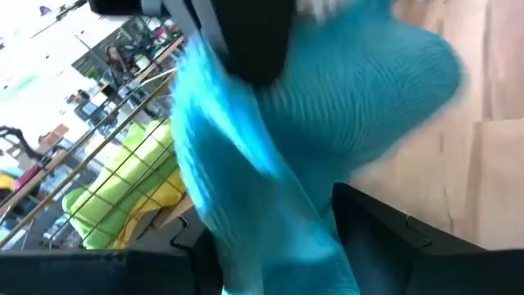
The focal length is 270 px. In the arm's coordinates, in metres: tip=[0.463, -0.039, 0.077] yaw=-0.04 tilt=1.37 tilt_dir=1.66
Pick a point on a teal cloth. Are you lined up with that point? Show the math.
Teal cloth: at (270, 197)
Where the gripper would land, going straight down: (368, 288)
Error right in the image ≈ 0.006 m (measured in the arm's xy plane; from this camera angle, the point appears left of the landing spot)
Error up in the image ≈ -0.025 m (measured in the arm's xy plane; from this camera angle, the point appears above the landing spot)
Image right, in the arm's axes = (cos(yaw), sin(yaw)) = (cos(-0.04), sin(-0.04)) = (0.999, -0.040)
Image up, in the arm's axes = (-sin(yaw), cos(yaw)) = (0.040, 0.999)
Move = error right · image right + error up · image up = 0.006 · (0.999, -0.040) + (-0.025) · (0.040, 0.999) = (0.005, -0.025) m
Goal = tip + move = (0.463, -0.039) + (0.005, -0.025) = (0.468, -0.064) m
Distance to move = √(0.005² + (-0.025)²) = 0.025 m
Lined up (within 0.02 m)? 0.025 ≥ 0.02, so no
